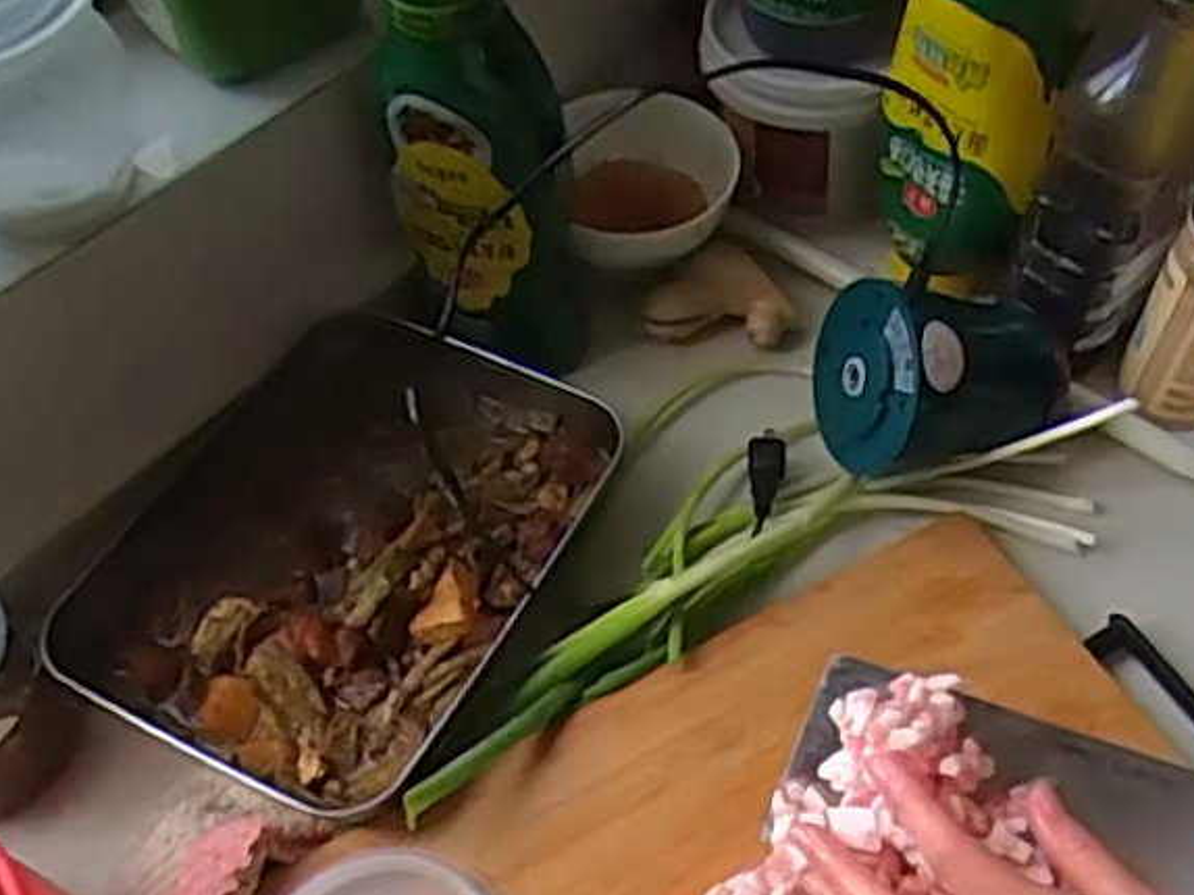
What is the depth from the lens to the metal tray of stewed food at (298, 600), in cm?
62.1
